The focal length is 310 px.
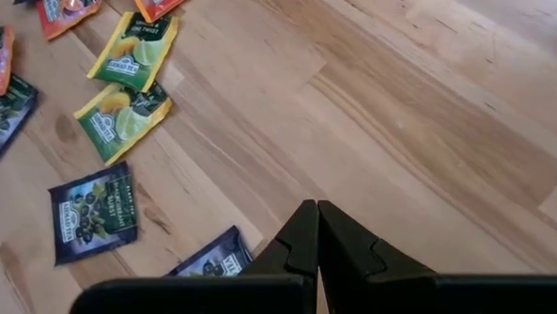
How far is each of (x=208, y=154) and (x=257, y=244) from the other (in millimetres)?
79

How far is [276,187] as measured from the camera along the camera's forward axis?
21.9 cm

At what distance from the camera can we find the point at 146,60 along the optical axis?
10.59 inches

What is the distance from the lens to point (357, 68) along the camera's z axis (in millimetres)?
225

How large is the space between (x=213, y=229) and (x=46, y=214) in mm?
155

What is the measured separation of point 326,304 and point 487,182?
127 mm

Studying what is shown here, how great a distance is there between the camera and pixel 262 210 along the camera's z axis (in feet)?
0.713

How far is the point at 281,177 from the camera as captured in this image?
0.219 metres

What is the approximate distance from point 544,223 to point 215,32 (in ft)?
0.897

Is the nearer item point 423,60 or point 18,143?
point 423,60

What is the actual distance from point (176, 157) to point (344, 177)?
133 millimetres

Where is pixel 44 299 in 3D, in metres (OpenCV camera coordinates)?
(-0.183, 0.112, 0.244)

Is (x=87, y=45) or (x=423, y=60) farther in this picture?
(x=87, y=45)

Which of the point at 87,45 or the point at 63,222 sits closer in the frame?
the point at 63,222

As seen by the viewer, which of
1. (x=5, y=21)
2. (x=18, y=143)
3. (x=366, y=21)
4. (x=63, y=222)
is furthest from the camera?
(x=5, y=21)

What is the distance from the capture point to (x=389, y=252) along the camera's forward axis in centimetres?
6.6

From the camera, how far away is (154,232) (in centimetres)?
23.4

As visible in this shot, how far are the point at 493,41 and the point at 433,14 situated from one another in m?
0.046

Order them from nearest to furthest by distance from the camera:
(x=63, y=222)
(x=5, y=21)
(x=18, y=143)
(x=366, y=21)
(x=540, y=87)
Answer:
(x=540, y=87) → (x=366, y=21) → (x=63, y=222) → (x=18, y=143) → (x=5, y=21)

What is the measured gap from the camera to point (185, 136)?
24.7 centimetres

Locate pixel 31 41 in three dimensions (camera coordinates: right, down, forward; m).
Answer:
(-0.250, -0.117, 0.318)

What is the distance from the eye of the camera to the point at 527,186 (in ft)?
0.585

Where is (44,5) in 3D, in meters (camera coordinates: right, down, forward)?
(-0.238, -0.154, 0.319)
